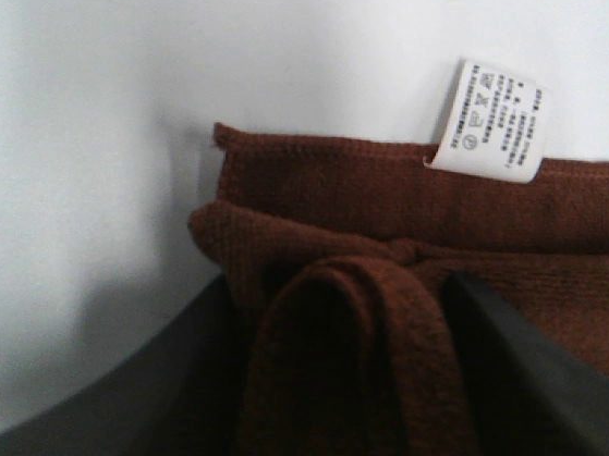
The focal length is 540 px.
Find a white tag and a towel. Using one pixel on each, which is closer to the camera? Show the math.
White tag: pixel (492, 139), depth: about 13.9 cm
Towel: pixel (338, 238), depth: about 11.1 cm
Comparison: 11.1 < 13.9
Answer: towel
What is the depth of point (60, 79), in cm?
11.8
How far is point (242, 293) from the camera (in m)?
0.104
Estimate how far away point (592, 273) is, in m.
0.135
